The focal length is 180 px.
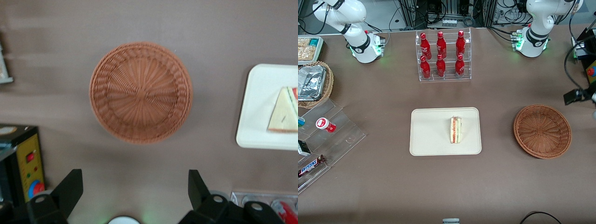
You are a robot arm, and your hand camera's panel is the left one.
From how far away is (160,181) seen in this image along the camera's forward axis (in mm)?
655

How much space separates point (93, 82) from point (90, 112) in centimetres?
12.0

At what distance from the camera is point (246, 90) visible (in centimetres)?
54.8

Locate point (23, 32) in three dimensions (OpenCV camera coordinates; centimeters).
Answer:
(-36.9, -23.8, 52.5)

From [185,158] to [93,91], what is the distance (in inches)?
14.81

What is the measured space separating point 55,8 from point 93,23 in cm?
11.1

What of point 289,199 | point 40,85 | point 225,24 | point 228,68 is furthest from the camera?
point 289,199

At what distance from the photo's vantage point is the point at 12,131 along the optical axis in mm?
551

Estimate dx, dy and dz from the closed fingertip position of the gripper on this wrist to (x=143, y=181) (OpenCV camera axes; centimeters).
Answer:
(-1.4, 19.3, 49.5)

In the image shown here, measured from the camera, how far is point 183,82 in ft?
1.66

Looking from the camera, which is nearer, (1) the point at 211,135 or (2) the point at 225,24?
(2) the point at 225,24

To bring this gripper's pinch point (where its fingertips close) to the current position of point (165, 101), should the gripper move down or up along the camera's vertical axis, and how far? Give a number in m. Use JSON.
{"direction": "up", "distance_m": 0.092}

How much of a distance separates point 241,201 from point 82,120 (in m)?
0.64

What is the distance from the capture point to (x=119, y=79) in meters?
0.55

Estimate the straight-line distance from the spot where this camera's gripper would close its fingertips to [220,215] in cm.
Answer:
8.7

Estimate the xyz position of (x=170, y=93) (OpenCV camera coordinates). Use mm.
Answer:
(62, -63, 548)

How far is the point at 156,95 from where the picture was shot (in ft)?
1.82

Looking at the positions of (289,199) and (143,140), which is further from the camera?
(289,199)

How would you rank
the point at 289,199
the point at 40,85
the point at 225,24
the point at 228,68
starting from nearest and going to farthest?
the point at 225,24 < the point at 228,68 < the point at 40,85 < the point at 289,199

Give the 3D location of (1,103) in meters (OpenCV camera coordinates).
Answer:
(-0.487, -0.035, 0.590)

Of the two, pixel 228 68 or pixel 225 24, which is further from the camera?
pixel 228 68

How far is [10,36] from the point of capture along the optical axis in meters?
0.53

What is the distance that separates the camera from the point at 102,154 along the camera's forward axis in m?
0.63

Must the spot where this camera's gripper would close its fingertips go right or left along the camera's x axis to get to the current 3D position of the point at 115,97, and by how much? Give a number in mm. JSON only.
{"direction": "left", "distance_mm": 94}

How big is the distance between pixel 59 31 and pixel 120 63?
0.651 ft

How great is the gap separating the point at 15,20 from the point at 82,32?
0.20 m

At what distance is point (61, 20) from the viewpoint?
1.677ft
